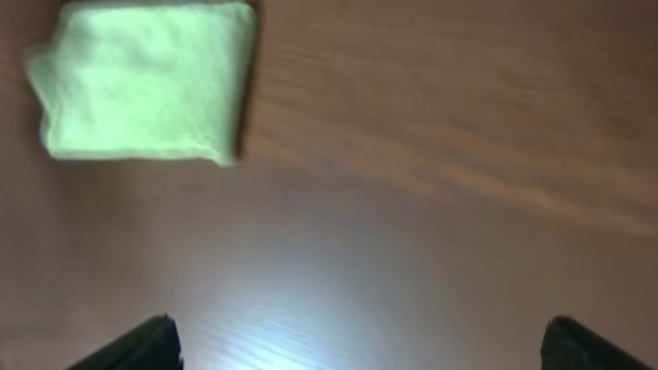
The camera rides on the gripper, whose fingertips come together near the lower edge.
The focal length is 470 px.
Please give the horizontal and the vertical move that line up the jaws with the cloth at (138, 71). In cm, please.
left: 16.5 cm, up: 0.2 cm
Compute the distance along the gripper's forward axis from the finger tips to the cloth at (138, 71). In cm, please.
about 28.1 cm
